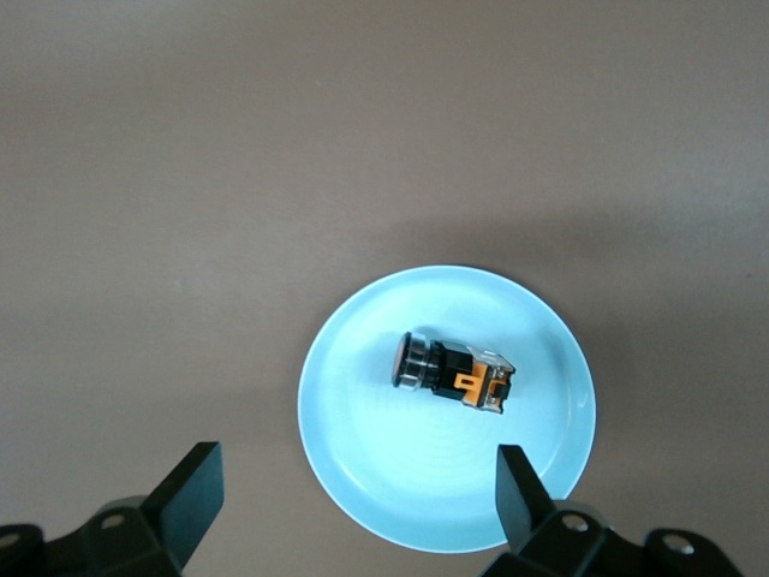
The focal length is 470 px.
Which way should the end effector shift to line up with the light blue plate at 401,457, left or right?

For alignment with the light blue plate at 401,457, the direction of travel is right.

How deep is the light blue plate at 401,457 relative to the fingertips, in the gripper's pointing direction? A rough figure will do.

Ignoring sideways offset, the light blue plate at 401,457 is ahead of the fingertips along the gripper's pointing direction by 14 cm.

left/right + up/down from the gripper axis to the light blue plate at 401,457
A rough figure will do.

In gripper coordinates, pointing the fingers straight at the light blue plate at 401,457 calls for a shift of 2 cm to the right and 6 cm down.

